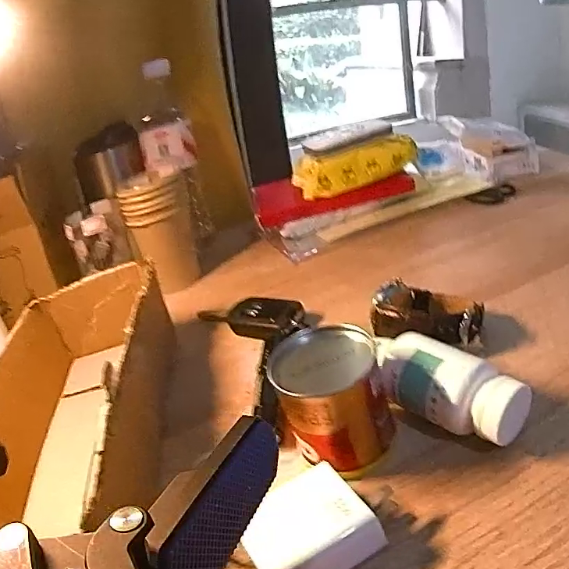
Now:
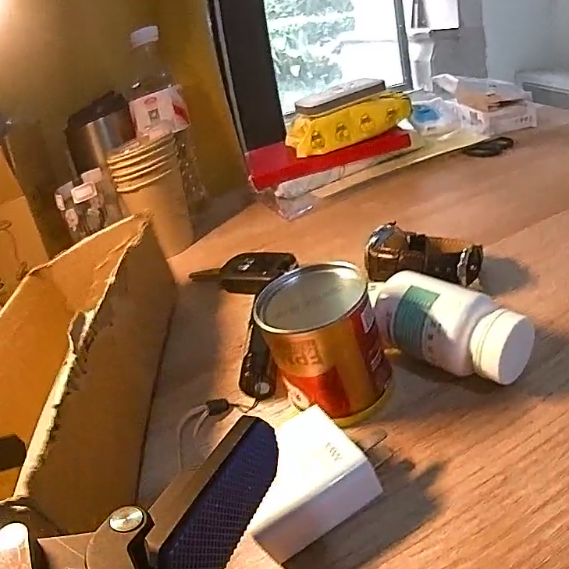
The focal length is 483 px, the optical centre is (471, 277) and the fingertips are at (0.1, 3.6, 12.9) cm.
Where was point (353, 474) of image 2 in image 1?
[361, 529]
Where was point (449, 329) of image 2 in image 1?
[452, 395]
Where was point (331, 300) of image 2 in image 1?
[342, 364]
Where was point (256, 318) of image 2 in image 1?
[268, 373]
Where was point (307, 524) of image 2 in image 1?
out of view
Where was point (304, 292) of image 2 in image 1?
[316, 353]
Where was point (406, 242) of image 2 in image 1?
[411, 299]
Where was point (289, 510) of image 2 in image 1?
[302, 560]
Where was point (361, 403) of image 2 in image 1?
[368, 457]
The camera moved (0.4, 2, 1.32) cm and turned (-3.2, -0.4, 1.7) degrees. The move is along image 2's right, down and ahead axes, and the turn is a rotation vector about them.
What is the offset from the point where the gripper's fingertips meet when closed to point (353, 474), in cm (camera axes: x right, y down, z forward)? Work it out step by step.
In image 1: (361, 529)
Lens distortion: too large to triangulate
Estimated depth ≈ 16.9 cm
Right of the camera ≈ -4.5 cm
Down from the camera ≈ 7.5 cm
From the fingertips = (right, down, depth) - fingertips = (-4.5, 7.5, 16.9) - (0.1, 3.6, 12.9) = (-4.6, 3.9, 4.0) cm
Would closing now pinch that exact spot? no
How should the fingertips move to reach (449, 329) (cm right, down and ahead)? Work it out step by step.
In image 1: (452, 395)
Lens distortion: small
Without the rotation = (452, 395) rotated by (3.2, 0.4, -1.7) degrees = (459, 367)
Parallax in y = 367 - 329 = 38 px
Pixels from centre = 367 - 277 = 90 px
Depth = (focal length × move down - pixels from centre × move ahead) / parallax = (483 × 2 - 90 × 1.32) / 38 = (966 - 118.8) / 38 = 847.2 / 38 = 22.3 cm
Right of the camera = (x - centre x) × depth / focal length = (449 - 471) × 22.3 / 483 = -1.0 cm
Down from the camera = (y - centre y) × depth / focal length = (329 - 277) × 22.3 / 483 = 2.4 cm
From the fingertips = (right, down, depth) - fingertips = (-1.0, 2.4, 22.3) - (0.1, 3.6, 12.9) = (-1.1, -1.2, 9.4) cm
Would closing now pinch that exact spot? no
